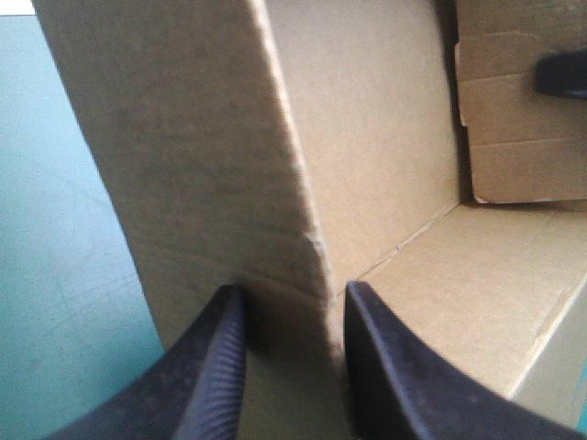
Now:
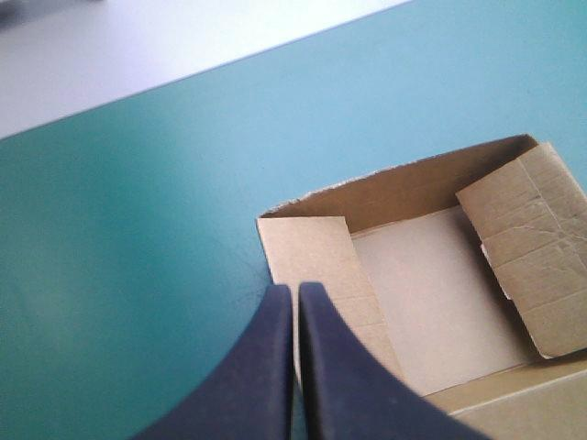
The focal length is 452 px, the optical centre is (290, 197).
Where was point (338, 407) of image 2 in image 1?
on the gripper
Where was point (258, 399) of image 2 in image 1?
on the gripper
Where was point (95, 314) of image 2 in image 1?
out of view
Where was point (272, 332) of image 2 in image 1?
on the gripper
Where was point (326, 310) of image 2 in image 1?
on the gripper
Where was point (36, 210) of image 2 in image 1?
out of view
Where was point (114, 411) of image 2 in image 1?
out of view
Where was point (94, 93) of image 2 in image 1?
out of view
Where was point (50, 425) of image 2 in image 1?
out of view
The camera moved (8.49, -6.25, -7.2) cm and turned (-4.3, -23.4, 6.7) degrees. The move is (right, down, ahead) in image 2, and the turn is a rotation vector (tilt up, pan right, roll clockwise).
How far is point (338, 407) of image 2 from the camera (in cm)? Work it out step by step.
Match in image 1: it moves with the camera, so can't triangulate
Estimated depth ~ 6.5 cm
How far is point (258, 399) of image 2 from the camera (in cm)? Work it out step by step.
Match in image 1: it moves with the camera, so can't triangulate
Estimated depth ~ 6.8 cm
